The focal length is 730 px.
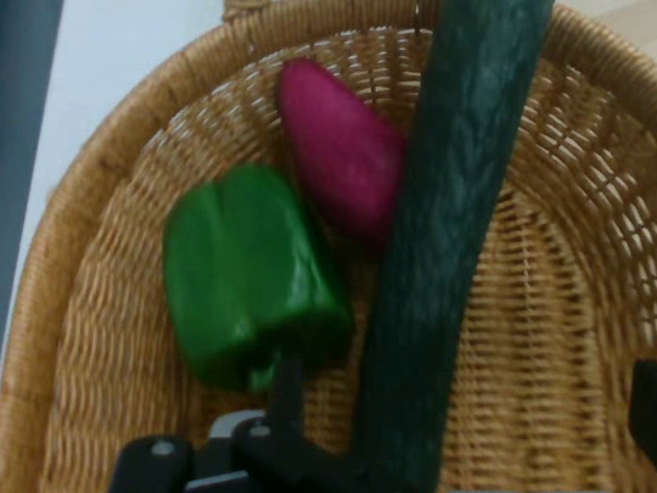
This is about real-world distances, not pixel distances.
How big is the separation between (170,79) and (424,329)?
14.8 cm

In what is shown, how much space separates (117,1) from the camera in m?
0.432

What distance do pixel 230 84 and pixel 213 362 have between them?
12.2 centimetres

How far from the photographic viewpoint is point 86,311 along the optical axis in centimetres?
29.3

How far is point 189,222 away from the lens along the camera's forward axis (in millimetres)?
288

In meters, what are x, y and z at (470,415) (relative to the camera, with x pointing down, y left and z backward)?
(0.067, -0.056, -0.290)

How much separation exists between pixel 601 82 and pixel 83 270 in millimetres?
216

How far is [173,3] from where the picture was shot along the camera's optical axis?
42.2cm

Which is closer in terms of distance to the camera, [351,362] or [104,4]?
[351,362]

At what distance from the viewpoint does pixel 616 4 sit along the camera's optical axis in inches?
13.62

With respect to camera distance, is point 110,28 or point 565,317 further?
point 110,28

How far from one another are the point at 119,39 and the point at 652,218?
0.982ft

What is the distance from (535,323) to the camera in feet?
0.978

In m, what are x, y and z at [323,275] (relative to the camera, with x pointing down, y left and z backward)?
(0.011, 0.002, -0.271)

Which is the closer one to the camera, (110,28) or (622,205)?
(622,205)

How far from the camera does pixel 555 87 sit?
300 mm

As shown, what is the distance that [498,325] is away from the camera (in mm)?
301
